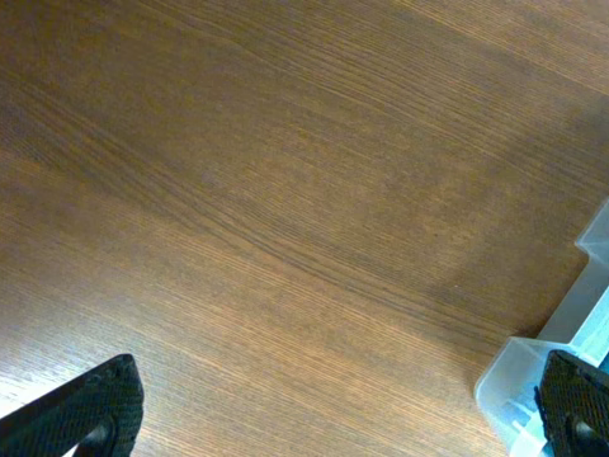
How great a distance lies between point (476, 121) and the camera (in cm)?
37.0

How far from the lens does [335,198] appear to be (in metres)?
0.375

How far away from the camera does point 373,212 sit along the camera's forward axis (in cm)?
37.1

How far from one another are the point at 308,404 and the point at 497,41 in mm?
379

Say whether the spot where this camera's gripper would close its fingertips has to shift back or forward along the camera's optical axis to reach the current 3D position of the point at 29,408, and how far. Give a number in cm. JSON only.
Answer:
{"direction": "back", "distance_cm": 2.1}

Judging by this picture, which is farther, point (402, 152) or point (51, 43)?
point (51, 43)

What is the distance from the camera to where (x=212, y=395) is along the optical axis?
0.368 meters

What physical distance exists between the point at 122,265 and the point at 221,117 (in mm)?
161

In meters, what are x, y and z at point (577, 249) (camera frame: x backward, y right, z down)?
(-0.352, 0.250, 0.019)

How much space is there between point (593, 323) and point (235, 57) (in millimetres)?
362

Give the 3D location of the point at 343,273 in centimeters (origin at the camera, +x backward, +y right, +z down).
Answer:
(-36.8, 3.5, 4.0)

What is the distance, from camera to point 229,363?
370 millimetres

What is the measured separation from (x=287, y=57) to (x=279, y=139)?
7.9cm

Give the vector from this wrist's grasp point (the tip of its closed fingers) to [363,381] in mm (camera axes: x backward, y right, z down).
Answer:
(-263, 44, 101)

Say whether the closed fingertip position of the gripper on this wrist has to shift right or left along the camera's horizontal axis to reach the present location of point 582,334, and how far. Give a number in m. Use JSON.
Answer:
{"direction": "right", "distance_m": 0.158}

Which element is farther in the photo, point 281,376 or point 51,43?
point 51,43

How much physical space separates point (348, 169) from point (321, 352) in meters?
0.166

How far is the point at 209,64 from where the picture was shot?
1.303 feet

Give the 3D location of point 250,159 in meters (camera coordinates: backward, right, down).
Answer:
(-0.385, -0.048, -0.063)

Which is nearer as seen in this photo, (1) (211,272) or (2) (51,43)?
(1) (211,272)

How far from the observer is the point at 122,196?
39.2 cm

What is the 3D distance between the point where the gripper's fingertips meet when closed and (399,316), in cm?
28.0

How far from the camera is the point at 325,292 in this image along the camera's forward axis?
14.49 inches

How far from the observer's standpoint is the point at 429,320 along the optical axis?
14.09 inches

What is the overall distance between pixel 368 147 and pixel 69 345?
12.62 inches
